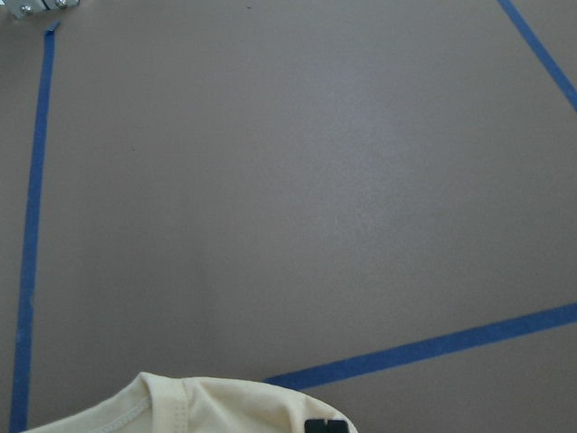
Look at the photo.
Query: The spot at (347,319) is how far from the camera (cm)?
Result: approx. 24.5 centimeters
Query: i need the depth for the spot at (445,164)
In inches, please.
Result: approx. 11.4 inches
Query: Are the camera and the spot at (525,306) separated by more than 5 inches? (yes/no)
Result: yes
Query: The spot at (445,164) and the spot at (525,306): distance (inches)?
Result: approx. 4.1 inches
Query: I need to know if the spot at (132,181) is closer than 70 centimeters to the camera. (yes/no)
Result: yes
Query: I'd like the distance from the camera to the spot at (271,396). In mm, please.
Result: approx. 221 millimeters
